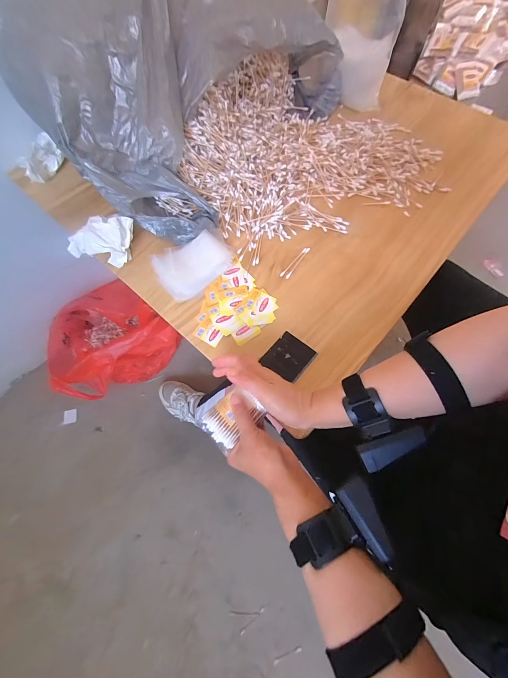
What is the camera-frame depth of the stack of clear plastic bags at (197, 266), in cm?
45.2
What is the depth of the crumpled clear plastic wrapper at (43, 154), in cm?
54.2
